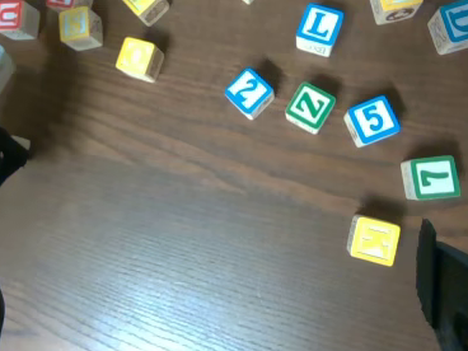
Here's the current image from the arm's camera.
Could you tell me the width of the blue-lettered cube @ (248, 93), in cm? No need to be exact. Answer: 3 cm, roughly.
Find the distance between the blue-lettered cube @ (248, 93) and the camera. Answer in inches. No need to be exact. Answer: 13 in, roughly.
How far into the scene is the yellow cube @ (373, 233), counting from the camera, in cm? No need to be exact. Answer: Approximately 30 cm.
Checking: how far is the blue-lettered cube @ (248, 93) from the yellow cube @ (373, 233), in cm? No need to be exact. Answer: 14 cm or so.
